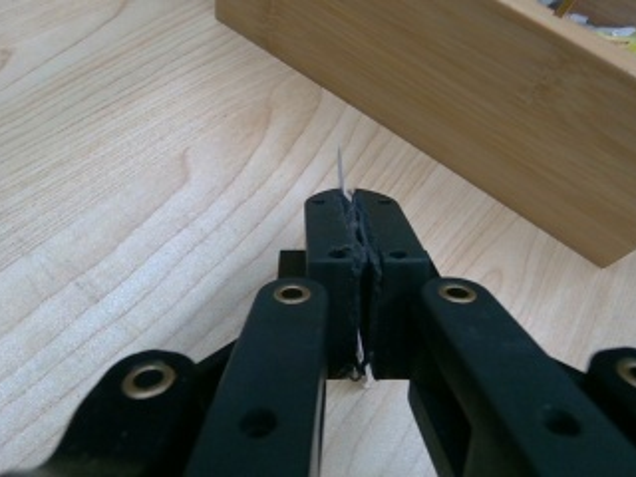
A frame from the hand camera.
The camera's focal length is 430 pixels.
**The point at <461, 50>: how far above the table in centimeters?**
5.2 centimetres

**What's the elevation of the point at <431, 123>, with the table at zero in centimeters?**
1.7 centimetres

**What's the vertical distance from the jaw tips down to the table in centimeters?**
5.1 centimetres

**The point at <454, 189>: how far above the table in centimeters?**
0.0 centimetres

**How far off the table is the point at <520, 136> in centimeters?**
3.4 centimetres

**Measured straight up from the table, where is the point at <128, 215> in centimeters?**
0.0 centimetres

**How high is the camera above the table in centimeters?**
14.4 centimetres

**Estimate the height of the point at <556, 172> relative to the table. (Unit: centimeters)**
2.9 centimetres

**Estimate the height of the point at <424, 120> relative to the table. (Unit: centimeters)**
1.6 centimetres

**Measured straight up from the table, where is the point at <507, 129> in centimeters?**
3.4 centimetres

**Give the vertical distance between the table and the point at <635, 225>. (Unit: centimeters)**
2.8 centimetres

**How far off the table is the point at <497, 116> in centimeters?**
3.6 centimetres

